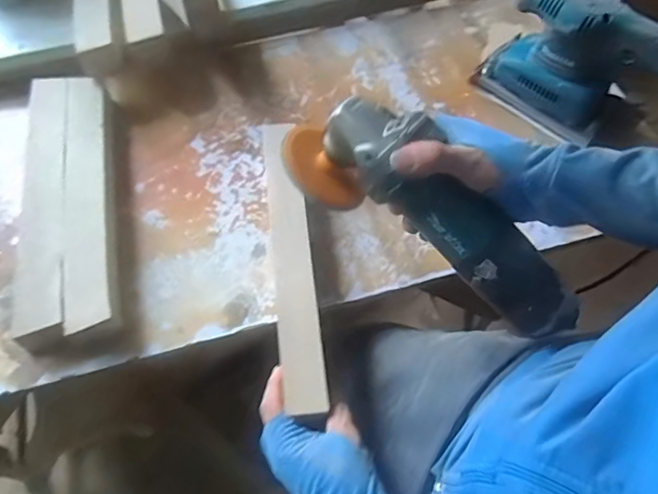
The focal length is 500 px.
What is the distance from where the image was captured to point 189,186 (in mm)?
621

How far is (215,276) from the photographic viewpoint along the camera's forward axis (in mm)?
563

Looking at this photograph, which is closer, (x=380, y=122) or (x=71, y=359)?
(x=380, y=122)

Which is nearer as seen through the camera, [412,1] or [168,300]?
[168,300]

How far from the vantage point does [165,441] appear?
1141 mm

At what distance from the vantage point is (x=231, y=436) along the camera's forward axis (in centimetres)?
117.0

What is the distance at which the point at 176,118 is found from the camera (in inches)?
26.75

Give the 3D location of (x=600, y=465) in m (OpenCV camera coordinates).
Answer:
(0.153, 0.123, 0.283)

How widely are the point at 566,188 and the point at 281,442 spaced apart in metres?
0.308

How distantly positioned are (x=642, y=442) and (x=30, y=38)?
829mm

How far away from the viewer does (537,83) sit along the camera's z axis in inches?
25.09

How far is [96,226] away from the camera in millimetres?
550

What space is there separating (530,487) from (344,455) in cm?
17.0

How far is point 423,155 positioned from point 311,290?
0.185 m

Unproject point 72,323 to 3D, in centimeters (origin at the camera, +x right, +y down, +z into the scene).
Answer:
(-25.1, 7.5, 49.1)

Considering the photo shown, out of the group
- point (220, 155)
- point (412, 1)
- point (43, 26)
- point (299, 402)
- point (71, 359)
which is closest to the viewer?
point (299, 402)

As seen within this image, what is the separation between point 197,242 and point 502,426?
1.243ft

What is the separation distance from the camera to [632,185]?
0.381m

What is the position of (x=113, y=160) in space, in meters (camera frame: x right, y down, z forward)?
(-0.261, -0.104, 0.608)

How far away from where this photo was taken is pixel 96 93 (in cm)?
63.9

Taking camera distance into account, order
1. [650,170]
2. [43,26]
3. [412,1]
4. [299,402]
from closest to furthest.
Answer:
1. [650,170]
2. [299,402]
3. [43,26]
4. [412,1]

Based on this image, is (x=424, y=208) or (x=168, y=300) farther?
(x=168, y=300)

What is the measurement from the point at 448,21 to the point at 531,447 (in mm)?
684
